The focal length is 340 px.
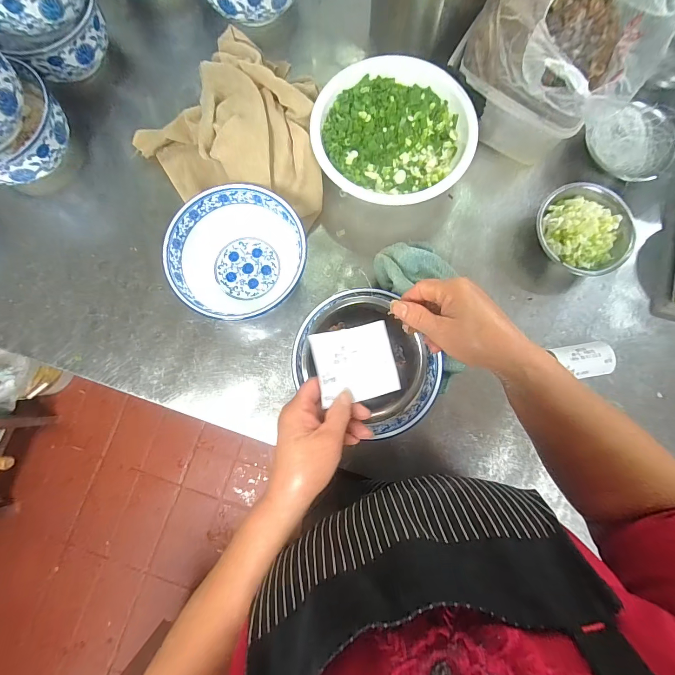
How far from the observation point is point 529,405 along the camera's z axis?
0.292m

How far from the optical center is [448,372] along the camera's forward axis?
46.1 centimetres

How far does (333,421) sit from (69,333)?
429mm

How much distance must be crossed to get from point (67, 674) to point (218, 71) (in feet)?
5.609

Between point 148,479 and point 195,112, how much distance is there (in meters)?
1.166

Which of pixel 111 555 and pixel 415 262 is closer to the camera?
pixel 415 262

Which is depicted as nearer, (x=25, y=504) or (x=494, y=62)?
(x=494, y=62)

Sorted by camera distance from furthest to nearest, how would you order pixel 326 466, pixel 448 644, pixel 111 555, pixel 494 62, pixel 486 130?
pixel 111 555, pixel 486 130, pixel 494 62, pixel 326 466, pixel 448 644

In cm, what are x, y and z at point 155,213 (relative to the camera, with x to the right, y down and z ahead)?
(-27.9, -18.9, 51.9)

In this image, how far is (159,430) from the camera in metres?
1.200

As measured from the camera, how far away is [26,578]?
3.647ft

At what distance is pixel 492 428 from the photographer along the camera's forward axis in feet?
1.508

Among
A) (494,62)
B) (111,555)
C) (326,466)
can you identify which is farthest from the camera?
(111,555)

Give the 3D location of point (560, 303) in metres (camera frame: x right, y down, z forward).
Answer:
(0.315, -0.048, 0.480)

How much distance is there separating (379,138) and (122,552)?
1445mm

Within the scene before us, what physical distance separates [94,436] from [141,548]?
0.417 meters

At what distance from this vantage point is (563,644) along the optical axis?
159 mm

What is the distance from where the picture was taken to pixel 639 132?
0.509 m

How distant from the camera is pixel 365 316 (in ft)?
1.261

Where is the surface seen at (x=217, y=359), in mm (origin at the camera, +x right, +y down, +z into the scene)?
(-168, 31, 475)

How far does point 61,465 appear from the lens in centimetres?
116.9

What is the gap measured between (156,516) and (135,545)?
11.5 centimetres
